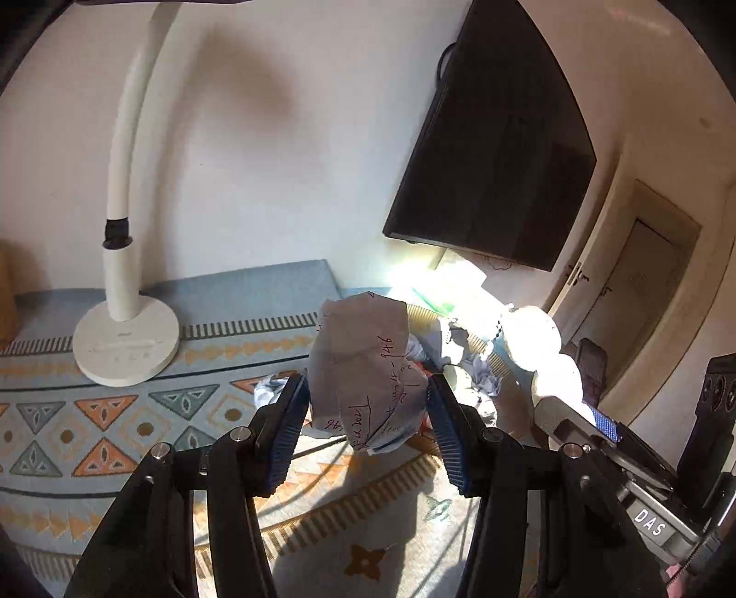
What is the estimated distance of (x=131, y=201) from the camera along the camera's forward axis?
25.8 centimetres

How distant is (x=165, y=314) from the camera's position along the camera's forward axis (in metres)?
0.31

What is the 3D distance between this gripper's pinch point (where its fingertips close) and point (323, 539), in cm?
17.9

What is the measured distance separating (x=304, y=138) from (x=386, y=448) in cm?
39.8

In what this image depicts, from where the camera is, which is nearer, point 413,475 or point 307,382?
point 307,382

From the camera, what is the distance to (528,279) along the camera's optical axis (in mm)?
1195

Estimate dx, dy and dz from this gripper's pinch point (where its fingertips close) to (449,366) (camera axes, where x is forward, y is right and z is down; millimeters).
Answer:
(230, 114, 45)

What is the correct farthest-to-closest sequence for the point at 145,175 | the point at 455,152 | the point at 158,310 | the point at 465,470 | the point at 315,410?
the point at 455,152 > the point at 158,310 > the point at 145,175 > the point at 315,410 > the point at 465,470

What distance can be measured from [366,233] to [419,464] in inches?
15.94

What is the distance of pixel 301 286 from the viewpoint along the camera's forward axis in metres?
0.47

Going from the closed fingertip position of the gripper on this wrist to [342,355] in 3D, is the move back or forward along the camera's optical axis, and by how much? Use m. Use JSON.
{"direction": "back", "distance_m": 0.028}

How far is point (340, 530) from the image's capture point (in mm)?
195

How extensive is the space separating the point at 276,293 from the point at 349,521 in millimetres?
348

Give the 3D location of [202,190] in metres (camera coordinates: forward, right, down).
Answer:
(0.315, -0.221, -0.158)

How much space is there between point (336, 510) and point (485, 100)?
1.916 feet

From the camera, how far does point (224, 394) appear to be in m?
0.28

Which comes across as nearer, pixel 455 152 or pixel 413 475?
pixel 413 475

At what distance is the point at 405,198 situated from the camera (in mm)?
392

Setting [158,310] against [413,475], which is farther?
[158,310]

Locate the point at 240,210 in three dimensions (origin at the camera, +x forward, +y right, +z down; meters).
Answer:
(0.366, -0.181, -0.140)

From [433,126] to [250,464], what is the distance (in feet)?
1.38

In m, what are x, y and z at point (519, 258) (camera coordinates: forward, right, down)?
(0.730, 0.450, -0.140)

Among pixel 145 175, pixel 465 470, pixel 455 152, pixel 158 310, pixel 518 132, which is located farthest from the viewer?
pixel 518 132

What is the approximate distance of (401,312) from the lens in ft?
0.38

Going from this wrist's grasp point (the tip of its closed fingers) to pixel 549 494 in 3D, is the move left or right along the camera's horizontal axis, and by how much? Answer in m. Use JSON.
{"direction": "right", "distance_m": 0.053}

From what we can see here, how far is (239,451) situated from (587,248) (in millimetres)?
1948

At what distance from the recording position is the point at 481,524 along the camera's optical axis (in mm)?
44
